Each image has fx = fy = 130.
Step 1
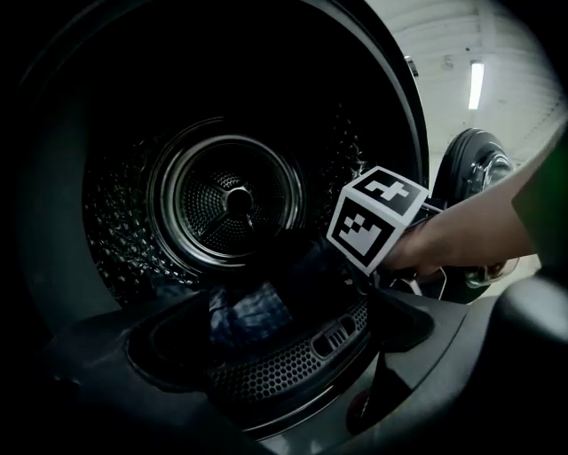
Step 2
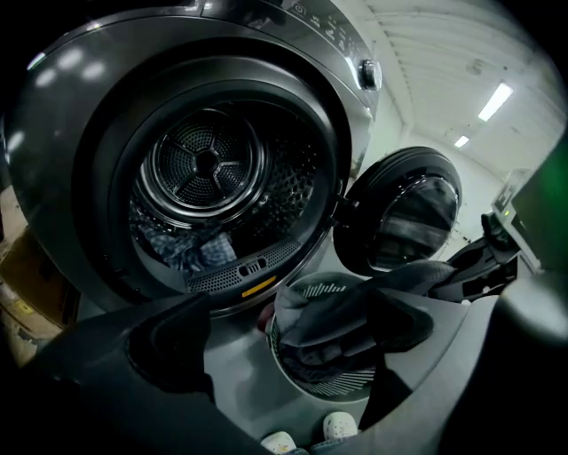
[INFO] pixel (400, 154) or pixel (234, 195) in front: pixel (400, 154)
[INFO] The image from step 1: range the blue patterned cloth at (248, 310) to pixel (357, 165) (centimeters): 44.0
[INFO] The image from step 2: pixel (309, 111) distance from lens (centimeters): 15.1
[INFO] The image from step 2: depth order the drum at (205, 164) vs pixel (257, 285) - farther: drum at (205, 164)
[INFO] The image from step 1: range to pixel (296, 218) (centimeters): 58.4
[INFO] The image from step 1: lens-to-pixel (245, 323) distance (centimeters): 18.9
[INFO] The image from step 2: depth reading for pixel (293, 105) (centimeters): 13.3
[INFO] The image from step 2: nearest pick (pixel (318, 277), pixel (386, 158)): pixel (386, 158)
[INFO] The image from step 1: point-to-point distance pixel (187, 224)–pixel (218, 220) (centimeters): 10.7
